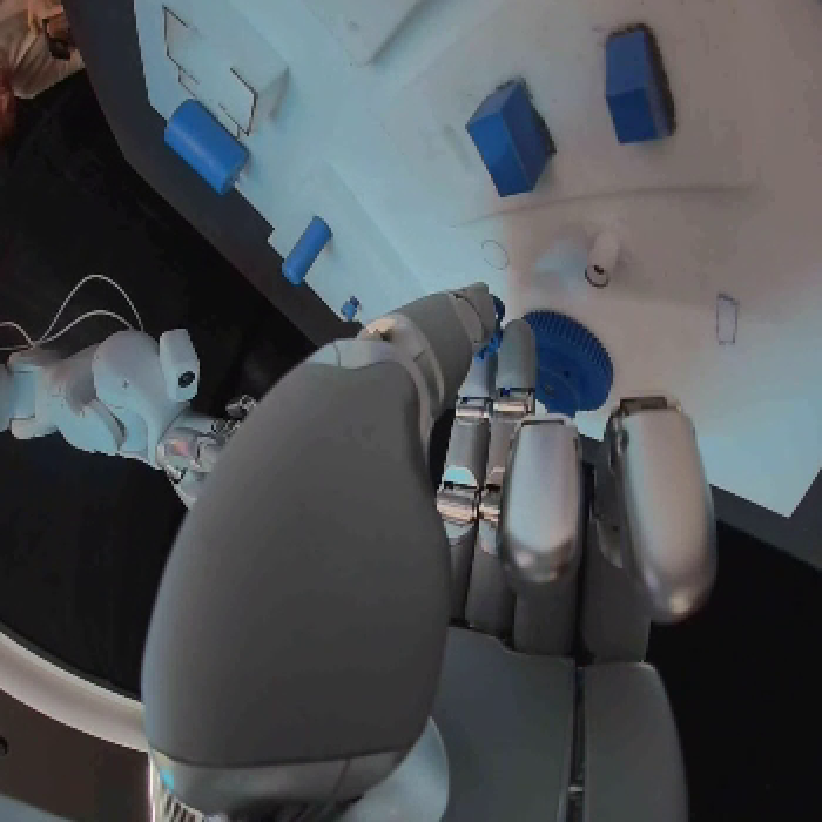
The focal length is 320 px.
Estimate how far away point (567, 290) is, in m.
0.123
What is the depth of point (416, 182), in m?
0.128
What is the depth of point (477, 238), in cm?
13.4
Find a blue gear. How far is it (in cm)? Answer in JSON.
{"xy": [574, 367], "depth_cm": 14.2}
